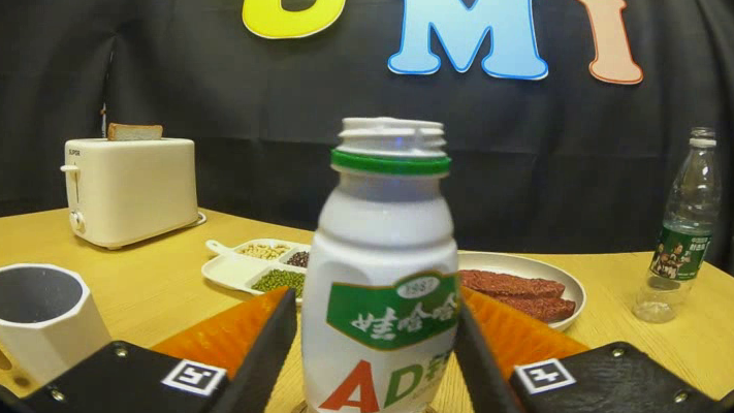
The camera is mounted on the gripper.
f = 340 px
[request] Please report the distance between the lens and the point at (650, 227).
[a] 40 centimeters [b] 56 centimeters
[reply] b
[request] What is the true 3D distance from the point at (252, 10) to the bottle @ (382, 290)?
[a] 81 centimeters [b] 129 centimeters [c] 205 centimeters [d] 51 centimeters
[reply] a
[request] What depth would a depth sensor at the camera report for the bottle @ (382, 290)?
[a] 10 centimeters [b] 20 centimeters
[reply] a
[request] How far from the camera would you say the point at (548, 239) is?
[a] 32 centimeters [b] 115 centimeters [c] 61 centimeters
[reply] c
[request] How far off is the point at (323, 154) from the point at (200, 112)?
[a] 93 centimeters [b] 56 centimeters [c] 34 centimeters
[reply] c
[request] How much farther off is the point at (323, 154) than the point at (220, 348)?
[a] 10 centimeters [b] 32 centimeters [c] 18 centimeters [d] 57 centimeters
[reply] d
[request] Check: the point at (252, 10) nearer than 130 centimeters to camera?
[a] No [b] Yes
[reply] b
